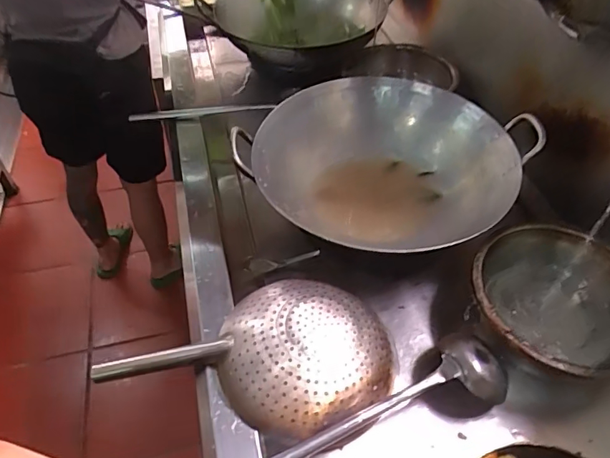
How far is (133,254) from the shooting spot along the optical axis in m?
1.93

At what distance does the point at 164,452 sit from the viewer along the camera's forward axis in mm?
1438

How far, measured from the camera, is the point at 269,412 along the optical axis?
26.50 inches

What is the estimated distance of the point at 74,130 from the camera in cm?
122.7

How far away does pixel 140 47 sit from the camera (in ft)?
3.72

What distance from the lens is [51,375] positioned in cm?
159.4

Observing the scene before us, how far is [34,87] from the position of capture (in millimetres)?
1136

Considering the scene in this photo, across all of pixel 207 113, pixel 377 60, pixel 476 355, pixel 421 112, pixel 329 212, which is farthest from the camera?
pixel 377 60

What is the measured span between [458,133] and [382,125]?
16.6 centimetres

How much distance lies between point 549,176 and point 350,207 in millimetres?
378

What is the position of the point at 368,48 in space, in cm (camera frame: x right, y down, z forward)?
(17.6, -50.0, 131.0)

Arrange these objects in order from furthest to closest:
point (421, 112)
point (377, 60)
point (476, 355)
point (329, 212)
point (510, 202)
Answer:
point (377, 60) > point (421, 112) > point (329, 212) > point (510, 202) > point (476, 355)

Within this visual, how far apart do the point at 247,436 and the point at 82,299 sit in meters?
1.27

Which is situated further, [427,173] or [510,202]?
[427,173]

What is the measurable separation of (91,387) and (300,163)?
3.703 ft

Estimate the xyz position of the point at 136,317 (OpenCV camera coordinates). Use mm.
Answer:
(-607, 321, 1703)

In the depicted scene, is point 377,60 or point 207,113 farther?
point 377,60

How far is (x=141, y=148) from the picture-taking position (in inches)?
49.55

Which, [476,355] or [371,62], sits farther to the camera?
[371,62]

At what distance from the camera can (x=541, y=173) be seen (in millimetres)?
871

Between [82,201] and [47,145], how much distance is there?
0.34 m

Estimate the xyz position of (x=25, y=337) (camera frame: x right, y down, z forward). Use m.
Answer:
(-1.003, 0.391, 1.695)

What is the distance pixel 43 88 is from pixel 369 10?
903 mm
